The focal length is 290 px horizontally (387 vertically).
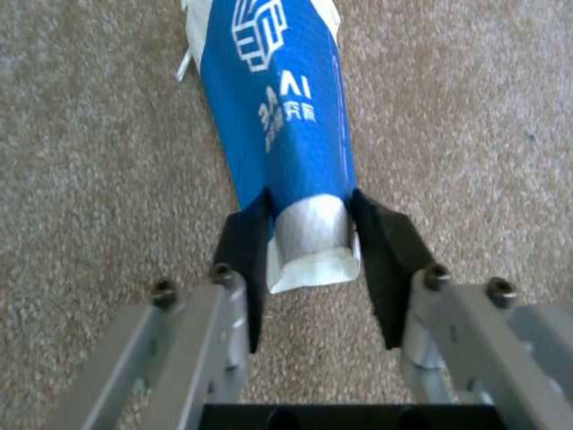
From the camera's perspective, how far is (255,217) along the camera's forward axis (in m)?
0.108

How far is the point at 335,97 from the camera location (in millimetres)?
135

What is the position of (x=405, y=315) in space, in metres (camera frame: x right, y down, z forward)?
(0.037, 0.024, 0.090)

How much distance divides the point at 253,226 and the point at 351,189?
0.049m

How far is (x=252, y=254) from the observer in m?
0.093

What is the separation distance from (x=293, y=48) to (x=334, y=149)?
0.123 feet

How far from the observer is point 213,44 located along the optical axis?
0.489 feet

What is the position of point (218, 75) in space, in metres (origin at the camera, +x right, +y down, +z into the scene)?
(-0.037, -0.054, 0.151)

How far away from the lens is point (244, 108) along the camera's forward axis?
138mm

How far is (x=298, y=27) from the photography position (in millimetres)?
132

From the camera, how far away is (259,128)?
0.132m

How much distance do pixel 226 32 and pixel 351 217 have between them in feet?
0.297

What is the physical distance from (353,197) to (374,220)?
21 mm

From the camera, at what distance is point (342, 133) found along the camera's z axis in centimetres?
13.5

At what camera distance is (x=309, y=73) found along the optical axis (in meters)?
0.127

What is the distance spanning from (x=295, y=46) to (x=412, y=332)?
0.320 ft

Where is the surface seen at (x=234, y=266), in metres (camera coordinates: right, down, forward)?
(-0.016, 0.012, 0.088)

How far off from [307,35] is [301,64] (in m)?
0.015
